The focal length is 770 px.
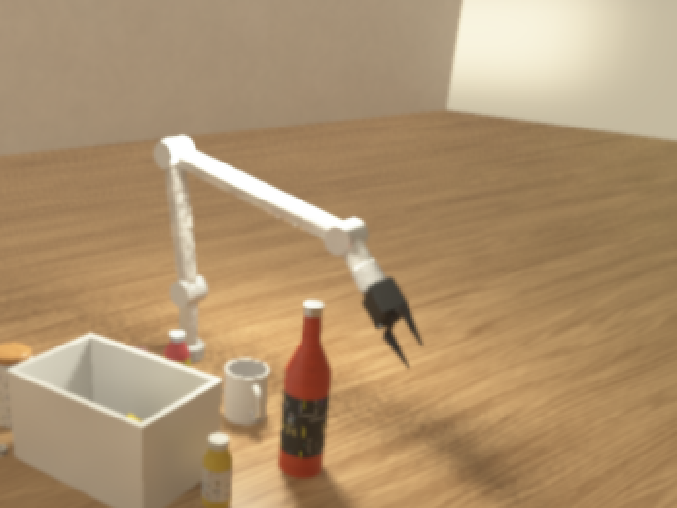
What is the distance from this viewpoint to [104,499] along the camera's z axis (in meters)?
1.14

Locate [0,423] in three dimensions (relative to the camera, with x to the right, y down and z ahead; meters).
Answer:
(-0.618, 0.307, 1.310)

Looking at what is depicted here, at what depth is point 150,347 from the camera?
1.72 m

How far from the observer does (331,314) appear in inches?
79.48

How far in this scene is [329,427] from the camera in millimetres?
1454

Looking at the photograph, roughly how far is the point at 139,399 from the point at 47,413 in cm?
19.8

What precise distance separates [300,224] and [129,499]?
2.021ft

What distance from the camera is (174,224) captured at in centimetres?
160.0

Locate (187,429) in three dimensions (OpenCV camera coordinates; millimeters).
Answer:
(-233, 273, 1165)

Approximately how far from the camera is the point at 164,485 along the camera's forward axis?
113.7 centimetres

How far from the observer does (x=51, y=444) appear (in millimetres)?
1171

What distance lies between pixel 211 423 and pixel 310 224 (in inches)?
17.20

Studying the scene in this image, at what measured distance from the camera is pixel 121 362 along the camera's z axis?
1320 mm

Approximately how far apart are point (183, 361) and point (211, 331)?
0.35 m

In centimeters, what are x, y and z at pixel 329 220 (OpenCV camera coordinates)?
(-2.1, -5.9, 146.5)

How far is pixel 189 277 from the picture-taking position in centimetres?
162.1
